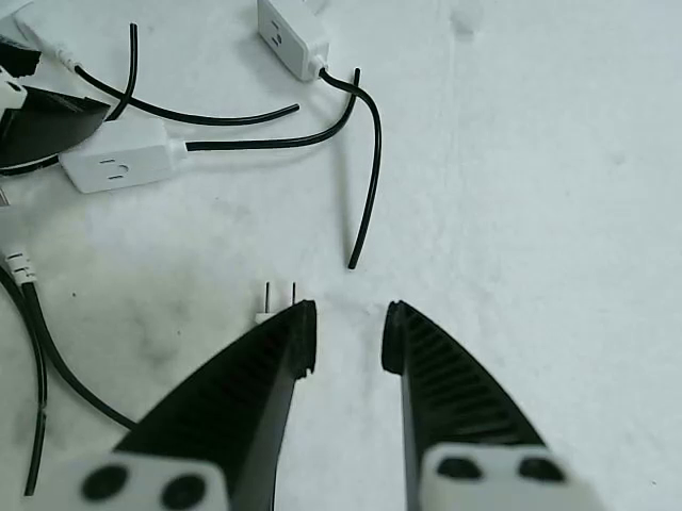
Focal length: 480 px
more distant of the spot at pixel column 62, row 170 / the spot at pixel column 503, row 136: the spot at pixel column 503, row 136
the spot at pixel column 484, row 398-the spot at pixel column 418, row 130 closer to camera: the spot at pixel column 484, row 398
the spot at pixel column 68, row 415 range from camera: 21 centimetres
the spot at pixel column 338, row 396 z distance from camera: 23 centimetres
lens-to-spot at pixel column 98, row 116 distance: 21 centimetres
